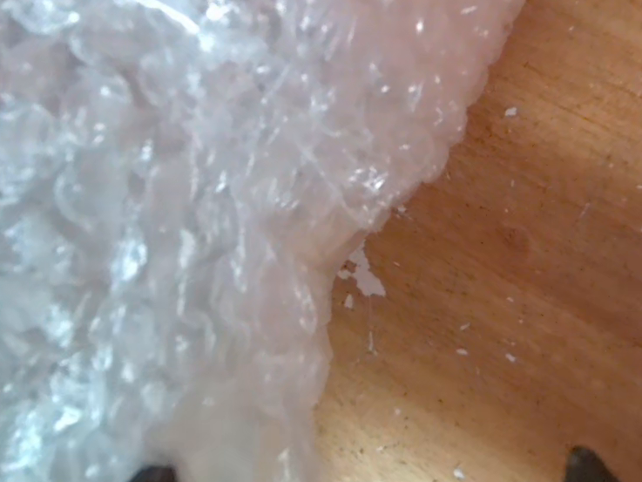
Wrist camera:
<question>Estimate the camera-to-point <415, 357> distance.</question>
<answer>Roughly 0.163 m.</answer>
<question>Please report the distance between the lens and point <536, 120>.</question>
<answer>Roughly 0.155 m.</answer>
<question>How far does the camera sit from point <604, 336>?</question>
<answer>Roughly 0.150 m.</answer>
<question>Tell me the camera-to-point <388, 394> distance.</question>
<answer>Roughly 0.165 m.</answer>
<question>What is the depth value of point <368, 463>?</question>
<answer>Roughly 0.166 m.</answer>
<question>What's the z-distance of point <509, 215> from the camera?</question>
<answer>Roughly 0.156 m.</answer>
